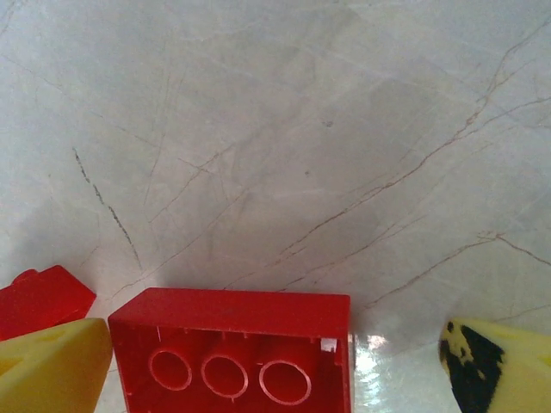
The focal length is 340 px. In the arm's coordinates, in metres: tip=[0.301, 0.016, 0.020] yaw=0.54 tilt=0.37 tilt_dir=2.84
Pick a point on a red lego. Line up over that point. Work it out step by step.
Red lego: pixel (198, 350)
Spot straight below the gripper: (276, 335)
Error right in the picture ≈ -0.021 m
Error up in the picture ≈ -0.004 m
Picture right, in the arm's axes = (cos(yaw), sin(yaw)) = (cos(0.54), sin(0.54)) = (0.858, 0.514)
Picture up, in the arm's axes = (-sin(yaw), cos(yaw)) = (-0.514, 0.858)
Move = error right × picture right + error up × picture up = -0.021 × (0.858, 0.514) + (-0.004) × (-0.514, 0.858) = (-0.016, -0.014) m
New position = tip + move = (0.301, 0.016) + (-0.016, -0.014) = (0.285, 0.002) m
Distance to move = √((-0.016)² + (-0.014)²) = 0.021 m
Already lined up (within 0.02 m)? 0.021 ≥ 0.02, so no
